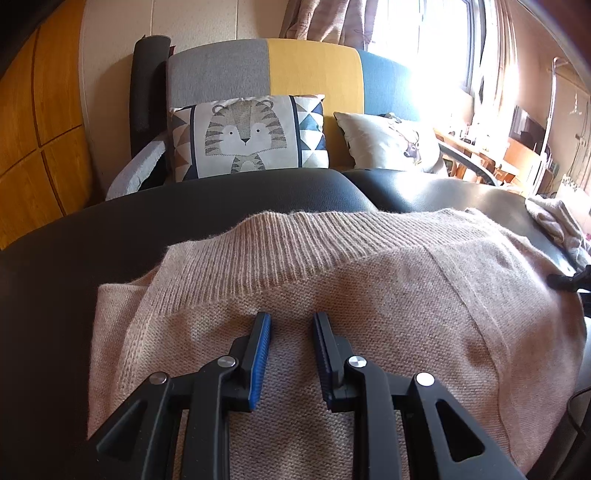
From where this photo was taken, how far away is pixel (236, 354)? Answer: 8.3 cm
At what distance from the camera does pixel (236, 420) appear? Answer: 7.8 cm
How far does the camera sit from pixel (141, 361)? Answer: 9.3 cm
How far is it from pixel (248, 404) over to pixel (405, 364)? Answer: 7.4 cm
I want the one farther from the camera, pixel (417, 168) or pixel (306, 259). Answer: pixel (417, 168)
